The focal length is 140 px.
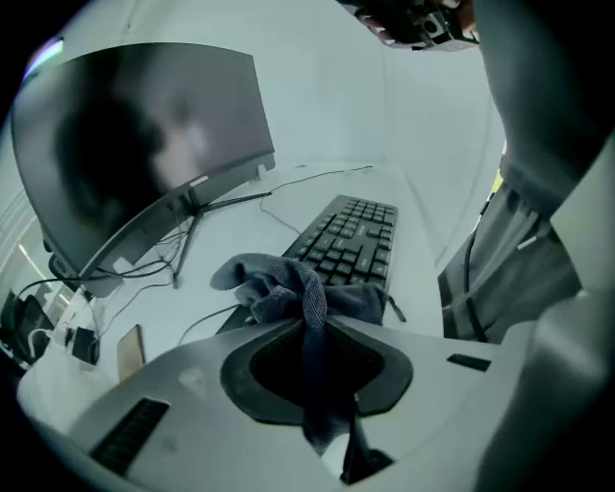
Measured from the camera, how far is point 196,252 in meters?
0.252

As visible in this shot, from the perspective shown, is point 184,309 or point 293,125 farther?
point 293,125

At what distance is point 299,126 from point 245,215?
652 millimetres

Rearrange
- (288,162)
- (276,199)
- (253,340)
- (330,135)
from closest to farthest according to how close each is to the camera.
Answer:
(253,340), (276,199), (330,135), (288,162)

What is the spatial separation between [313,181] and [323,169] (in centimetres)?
16.3

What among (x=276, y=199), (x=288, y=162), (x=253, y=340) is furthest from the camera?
(x=288, y=162)

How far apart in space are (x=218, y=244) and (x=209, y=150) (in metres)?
0.228

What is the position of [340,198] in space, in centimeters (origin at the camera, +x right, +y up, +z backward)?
(7.0, 10.7, -31.7)

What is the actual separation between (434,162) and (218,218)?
90.0 centimetres

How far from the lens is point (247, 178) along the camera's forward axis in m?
0.517

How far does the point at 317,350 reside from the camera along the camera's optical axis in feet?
0.287

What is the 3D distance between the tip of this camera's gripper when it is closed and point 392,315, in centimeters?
8.8

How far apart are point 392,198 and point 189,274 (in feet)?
1.550

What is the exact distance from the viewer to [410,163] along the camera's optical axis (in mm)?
561

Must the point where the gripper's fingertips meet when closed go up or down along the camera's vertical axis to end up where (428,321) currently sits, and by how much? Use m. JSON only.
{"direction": "down", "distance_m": 0.030}

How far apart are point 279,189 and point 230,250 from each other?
27.8 centimetres

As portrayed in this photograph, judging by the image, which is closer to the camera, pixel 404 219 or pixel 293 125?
pixel 404 219

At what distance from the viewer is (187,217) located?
0.346 metres

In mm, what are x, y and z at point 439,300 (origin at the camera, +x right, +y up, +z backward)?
(157, -67, -135)

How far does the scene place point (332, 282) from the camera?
155 millimetres

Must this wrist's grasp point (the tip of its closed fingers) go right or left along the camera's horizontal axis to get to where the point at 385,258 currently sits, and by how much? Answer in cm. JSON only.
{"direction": "right", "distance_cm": 9.0}

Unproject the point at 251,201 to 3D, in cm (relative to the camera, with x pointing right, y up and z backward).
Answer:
(-17.2, 13.0, -40.0)

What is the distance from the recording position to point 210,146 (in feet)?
0.869

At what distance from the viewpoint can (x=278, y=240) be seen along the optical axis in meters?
0.253

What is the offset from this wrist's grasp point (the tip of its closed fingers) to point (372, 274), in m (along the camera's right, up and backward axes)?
(0.065, 0.019, -0.050)

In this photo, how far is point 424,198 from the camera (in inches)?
24.61

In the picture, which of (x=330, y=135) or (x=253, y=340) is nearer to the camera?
(x=253, y=340)
